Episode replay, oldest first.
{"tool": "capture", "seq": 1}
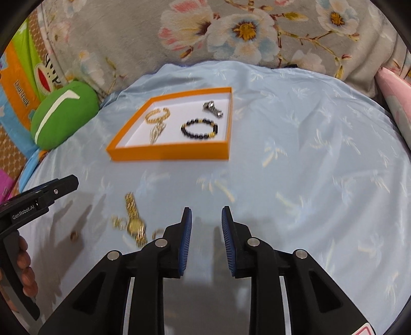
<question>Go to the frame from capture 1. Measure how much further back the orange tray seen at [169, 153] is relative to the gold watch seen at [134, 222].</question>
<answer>5.6 cm</answer>
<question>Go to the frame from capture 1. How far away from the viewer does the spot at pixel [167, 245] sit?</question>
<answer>7.5 cm</answer>
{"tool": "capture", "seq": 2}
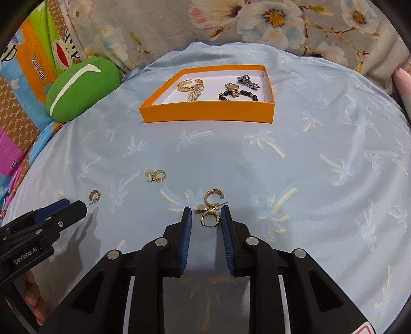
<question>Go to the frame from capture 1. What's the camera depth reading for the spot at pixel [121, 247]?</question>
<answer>14.6 cm</answer>
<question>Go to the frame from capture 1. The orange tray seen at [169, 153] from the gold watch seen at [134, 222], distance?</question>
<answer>10.4 cm</answer>
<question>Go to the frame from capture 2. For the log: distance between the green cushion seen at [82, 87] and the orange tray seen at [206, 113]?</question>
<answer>55.9 cm</answer>
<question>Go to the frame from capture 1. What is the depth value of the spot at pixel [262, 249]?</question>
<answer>7.0 cm</answer>
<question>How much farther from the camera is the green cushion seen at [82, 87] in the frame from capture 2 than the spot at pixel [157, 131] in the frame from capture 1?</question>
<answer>11.2 cm</answer>
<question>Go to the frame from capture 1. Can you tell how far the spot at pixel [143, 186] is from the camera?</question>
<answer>20.4 cm</answer>
